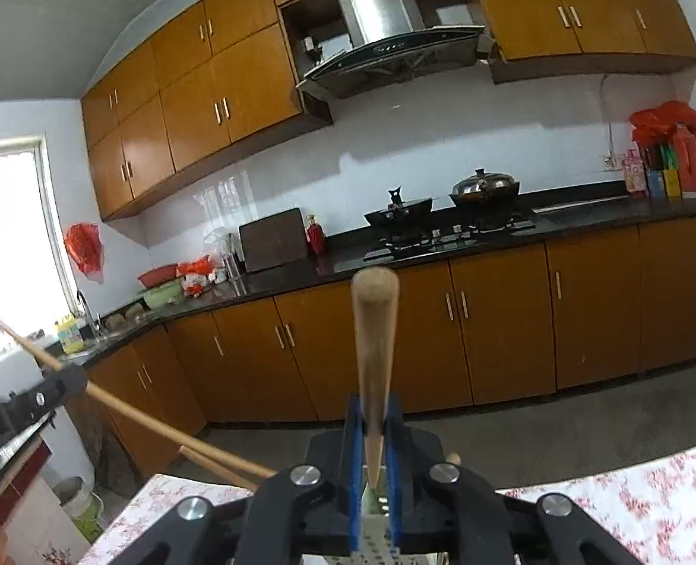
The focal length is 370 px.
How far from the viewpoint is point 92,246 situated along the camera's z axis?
1894 mm

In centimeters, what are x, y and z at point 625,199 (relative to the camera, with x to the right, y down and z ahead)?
(134.1, -44.9, 138.1)

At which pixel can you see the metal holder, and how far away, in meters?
[384, 563], 0.292 meters

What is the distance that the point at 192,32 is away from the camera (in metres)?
1.529

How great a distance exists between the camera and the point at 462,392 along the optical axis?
1.457 metres

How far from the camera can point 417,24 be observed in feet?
4.330

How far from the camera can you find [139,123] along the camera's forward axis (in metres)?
1.769

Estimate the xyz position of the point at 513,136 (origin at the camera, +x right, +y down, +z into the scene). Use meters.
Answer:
(0.813, -0.754, 1.603)

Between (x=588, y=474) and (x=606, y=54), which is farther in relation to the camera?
(x=606, y=54)

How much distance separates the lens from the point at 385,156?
71.80 inches

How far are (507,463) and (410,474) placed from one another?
52.95 inches

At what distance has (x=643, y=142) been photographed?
1.288m

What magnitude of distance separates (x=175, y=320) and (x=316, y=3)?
179.1 centimetres

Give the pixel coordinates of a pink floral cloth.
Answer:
(672, 521)

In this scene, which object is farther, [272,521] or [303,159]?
[303,159]

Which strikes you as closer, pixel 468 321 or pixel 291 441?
pixel 468 321

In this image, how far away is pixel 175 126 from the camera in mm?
1706

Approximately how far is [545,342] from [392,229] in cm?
80.4

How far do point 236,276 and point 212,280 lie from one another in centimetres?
17.9
